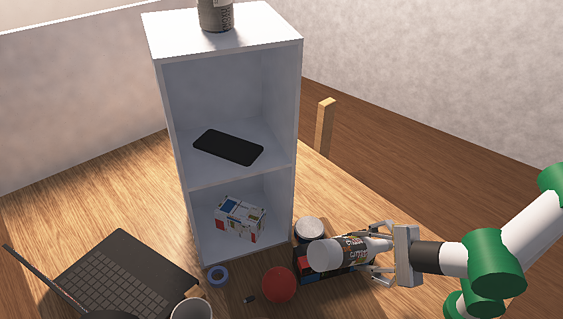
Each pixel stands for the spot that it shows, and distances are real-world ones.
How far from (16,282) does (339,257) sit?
1853mm

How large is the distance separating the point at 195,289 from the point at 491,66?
237.4 cm

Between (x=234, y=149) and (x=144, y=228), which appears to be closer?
(x=234, y=149)

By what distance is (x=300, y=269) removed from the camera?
871mm

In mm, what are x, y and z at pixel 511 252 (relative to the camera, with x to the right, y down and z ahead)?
(342, 139, 536)

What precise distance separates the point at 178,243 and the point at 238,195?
225 millimetres

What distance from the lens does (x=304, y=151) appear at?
130.0cm

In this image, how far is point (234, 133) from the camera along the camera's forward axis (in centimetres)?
88.4

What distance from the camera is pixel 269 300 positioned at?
34.37 inches

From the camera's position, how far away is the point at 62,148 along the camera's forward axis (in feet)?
3.807

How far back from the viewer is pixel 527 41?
217.3 centimetres

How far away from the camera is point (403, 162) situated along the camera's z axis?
2532mm

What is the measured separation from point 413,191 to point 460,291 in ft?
4.978

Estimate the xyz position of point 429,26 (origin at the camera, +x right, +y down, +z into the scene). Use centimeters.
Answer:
(101.8, -91.8, 248.4)

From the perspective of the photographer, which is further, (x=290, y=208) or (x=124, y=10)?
(x=124, y=10)

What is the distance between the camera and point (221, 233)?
100.8cm

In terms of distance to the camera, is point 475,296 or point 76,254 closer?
point 475,296

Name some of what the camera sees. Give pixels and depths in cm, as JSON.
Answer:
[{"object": "bottle", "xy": [344, 252], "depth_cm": 69.7}, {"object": "can", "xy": [309, 229], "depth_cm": 99.3}, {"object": "box", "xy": [240, 218], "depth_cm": 95.8}]
